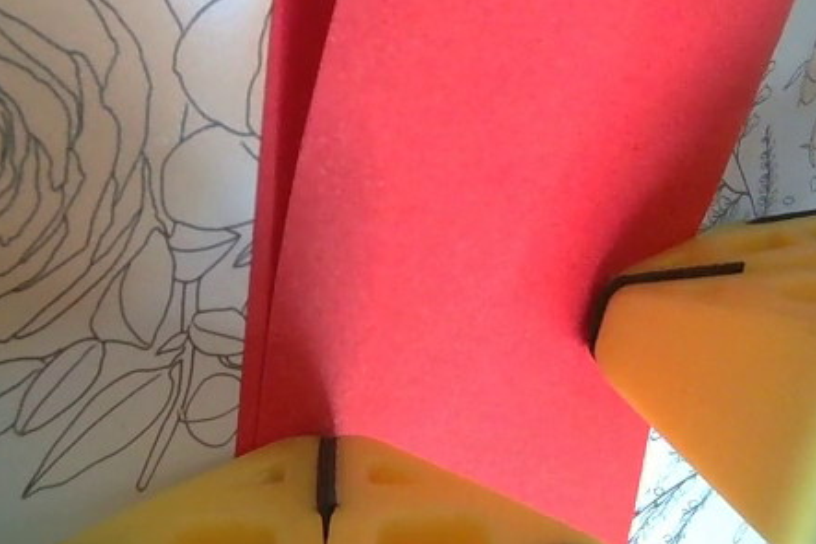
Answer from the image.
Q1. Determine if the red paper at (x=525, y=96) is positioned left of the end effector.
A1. No

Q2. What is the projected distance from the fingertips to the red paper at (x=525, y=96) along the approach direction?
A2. In the pointing direction, the distance still to close between the jaws and the red paper at (x=525, y=96) is 21 mm.

